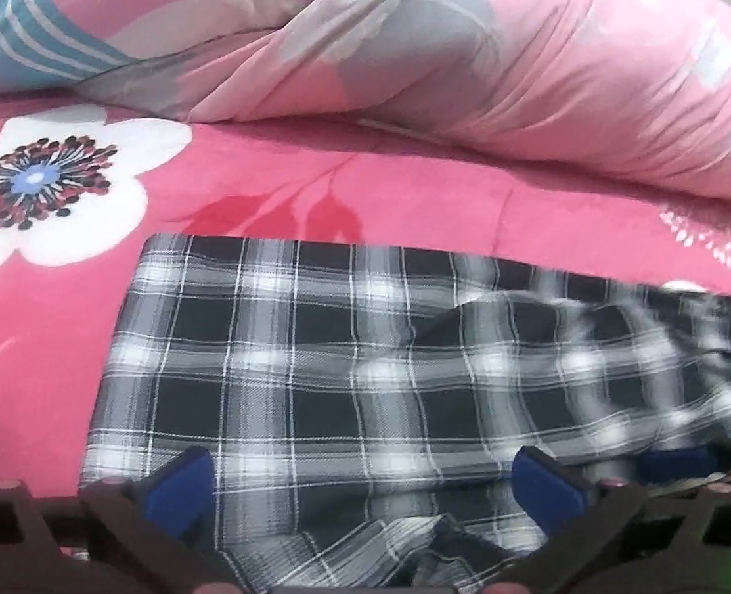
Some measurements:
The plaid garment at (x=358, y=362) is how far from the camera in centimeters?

about 25.8 cm

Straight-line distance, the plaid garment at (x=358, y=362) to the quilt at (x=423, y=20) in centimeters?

about 26.2 cm

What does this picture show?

A black, grey and white plaid cloth lies on a pink floral bed covering, with a bunched pink and grey fabric behind it and two gripper jaws with blue pads in front.

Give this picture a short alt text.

Checked cloth on floral bedding, seen from a gripper

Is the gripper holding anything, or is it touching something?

The gripper's jaws are open with nothing clearly held between them, though they may be touching the fabric below.

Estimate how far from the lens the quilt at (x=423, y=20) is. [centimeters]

about 33.0 cm

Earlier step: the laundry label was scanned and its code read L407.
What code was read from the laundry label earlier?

The code read from the laundry label was L407.

